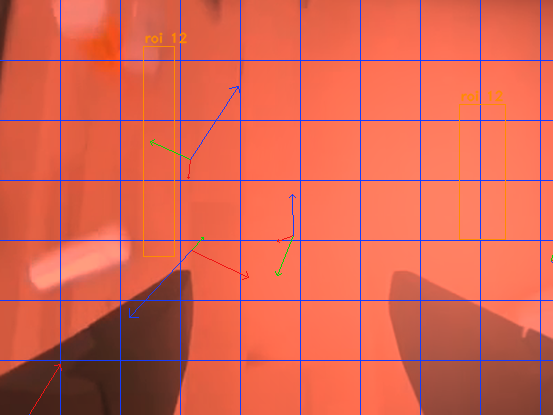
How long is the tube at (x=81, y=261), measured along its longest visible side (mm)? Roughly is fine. approximately 81mm
